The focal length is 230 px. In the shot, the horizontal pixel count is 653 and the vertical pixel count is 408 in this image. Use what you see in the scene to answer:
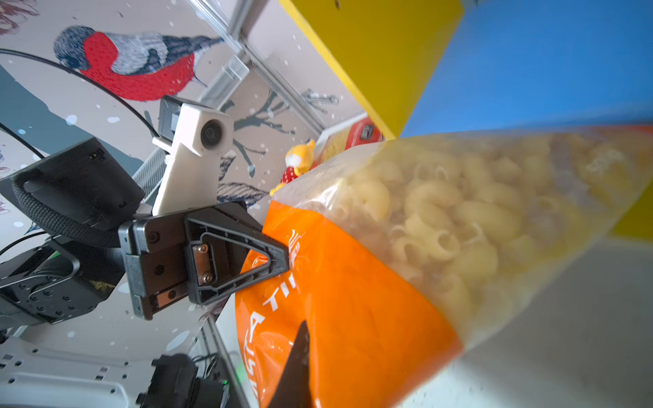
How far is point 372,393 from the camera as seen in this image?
2.59 inches

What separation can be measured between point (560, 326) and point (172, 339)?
854mm

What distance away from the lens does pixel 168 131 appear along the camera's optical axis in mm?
167

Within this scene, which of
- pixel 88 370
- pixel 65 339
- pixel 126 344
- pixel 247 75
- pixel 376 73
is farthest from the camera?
pixel 247 75

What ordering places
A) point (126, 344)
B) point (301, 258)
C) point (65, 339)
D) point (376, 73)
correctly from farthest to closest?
point (126, 344)
point (65, 339)
point (376, 73)
point (301, 258)

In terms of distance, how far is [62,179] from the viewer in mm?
167

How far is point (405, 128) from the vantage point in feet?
0.83

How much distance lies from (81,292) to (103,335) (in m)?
0.58

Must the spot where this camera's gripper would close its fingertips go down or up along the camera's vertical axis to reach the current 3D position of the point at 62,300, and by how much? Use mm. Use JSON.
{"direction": "down", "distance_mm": 32}

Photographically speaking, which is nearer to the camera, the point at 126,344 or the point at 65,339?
the point at 65,339

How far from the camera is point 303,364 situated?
0.07 meters

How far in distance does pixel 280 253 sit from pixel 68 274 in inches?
8.16

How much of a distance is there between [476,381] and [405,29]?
1.099 feet

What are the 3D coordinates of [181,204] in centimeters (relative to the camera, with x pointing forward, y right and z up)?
(17.5, -11.0, -0.3)

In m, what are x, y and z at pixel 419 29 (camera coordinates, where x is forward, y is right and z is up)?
(0.253, 0.104, 0.177)

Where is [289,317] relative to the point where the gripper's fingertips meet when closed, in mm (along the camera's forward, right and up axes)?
(21, -17, -5)

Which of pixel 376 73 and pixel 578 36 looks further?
pixel 376 73

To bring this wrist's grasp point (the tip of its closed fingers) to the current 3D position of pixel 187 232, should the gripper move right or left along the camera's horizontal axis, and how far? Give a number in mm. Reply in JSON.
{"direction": "left", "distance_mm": 97}

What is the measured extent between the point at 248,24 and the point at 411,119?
2.239 feet

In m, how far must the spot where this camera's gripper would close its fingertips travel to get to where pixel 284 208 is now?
0.08

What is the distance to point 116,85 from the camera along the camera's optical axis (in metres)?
0.60

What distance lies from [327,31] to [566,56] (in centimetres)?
17.5

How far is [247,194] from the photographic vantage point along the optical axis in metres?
0.79

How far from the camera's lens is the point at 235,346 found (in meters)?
0.53

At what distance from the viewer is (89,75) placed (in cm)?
56.9

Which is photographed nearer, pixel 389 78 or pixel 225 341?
pixel 389 78

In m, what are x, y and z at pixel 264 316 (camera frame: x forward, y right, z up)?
(0.127, -0.034, -0.060)
